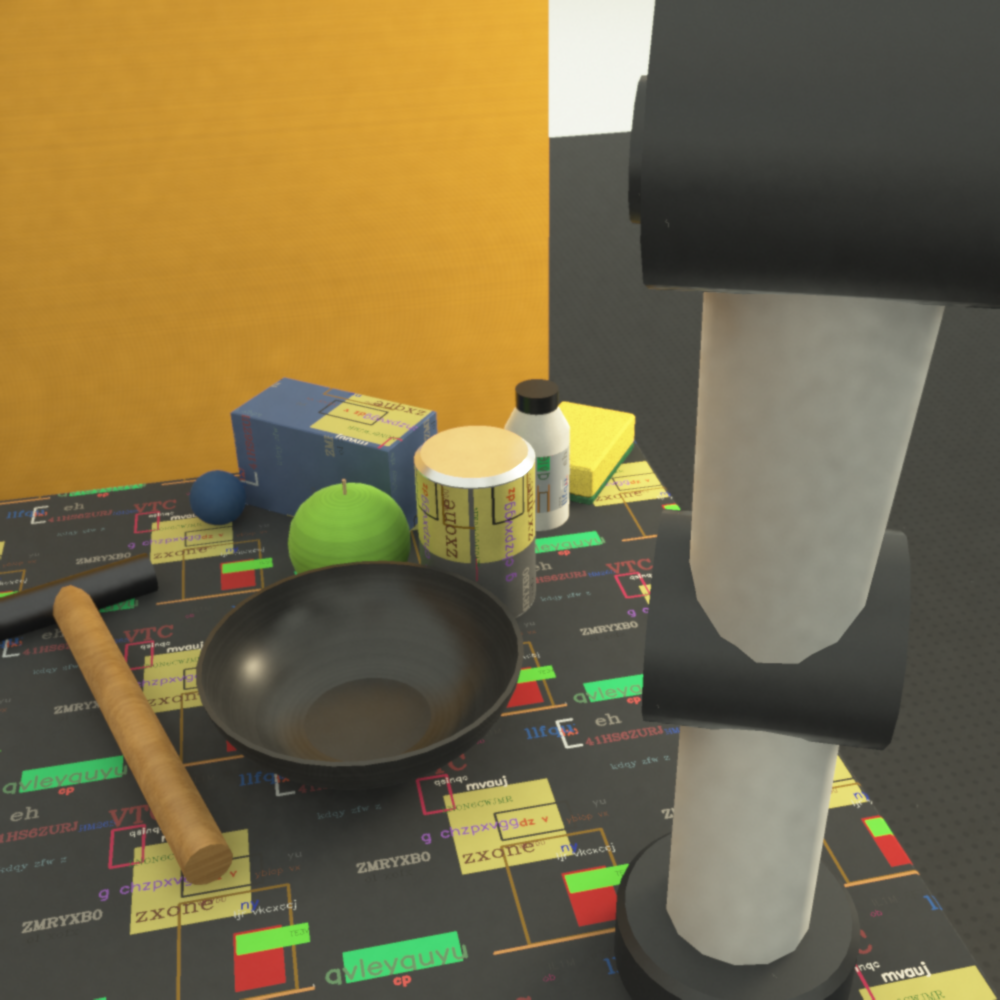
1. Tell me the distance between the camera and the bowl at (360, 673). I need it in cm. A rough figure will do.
73 cm
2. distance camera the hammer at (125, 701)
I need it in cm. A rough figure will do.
68 cm
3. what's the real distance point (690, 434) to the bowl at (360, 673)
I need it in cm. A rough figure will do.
227 cm
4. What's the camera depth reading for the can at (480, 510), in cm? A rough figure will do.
72 cm
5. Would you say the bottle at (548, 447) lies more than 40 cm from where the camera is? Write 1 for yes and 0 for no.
1
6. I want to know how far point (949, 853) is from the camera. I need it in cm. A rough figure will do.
180 cm
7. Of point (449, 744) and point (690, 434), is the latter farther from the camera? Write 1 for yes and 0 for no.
1
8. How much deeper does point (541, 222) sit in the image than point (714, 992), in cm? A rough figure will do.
72 cm
